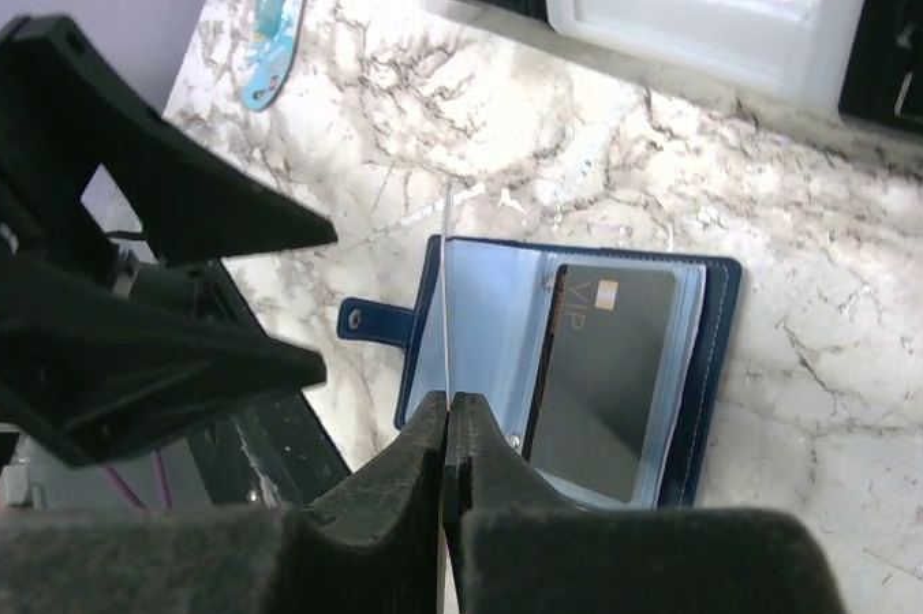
### If the black VIP card at (x=608, y=319) must leave the photo by the nearest side, which way does it travel, right or left?
A. right
B. left
A

### To centre the black VIP card at (x=608, y=319), which direction would be productive to pan, left or right?
A. right
B. left
A

